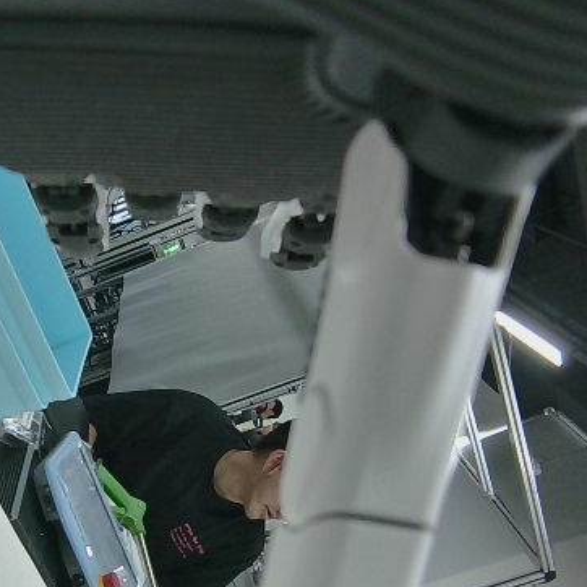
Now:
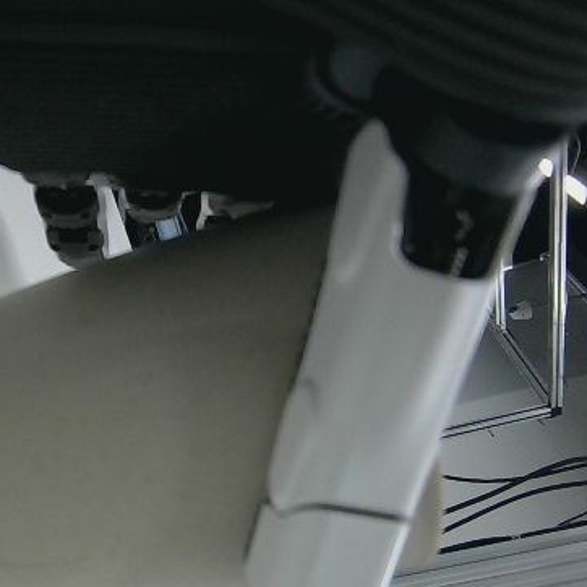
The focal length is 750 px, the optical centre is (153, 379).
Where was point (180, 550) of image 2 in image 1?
out of view
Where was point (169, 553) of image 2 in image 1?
out of view
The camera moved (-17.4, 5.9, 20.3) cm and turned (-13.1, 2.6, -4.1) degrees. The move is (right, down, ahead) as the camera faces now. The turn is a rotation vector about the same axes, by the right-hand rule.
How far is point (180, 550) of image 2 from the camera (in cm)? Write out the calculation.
Match in image 1: out of view, so can't triangulate
Depth by eye ≈ 11.6 cm
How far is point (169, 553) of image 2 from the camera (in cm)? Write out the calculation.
Match in image 1: out of view, so can't triangulate
Depth by eye ≈ 11.7 cm
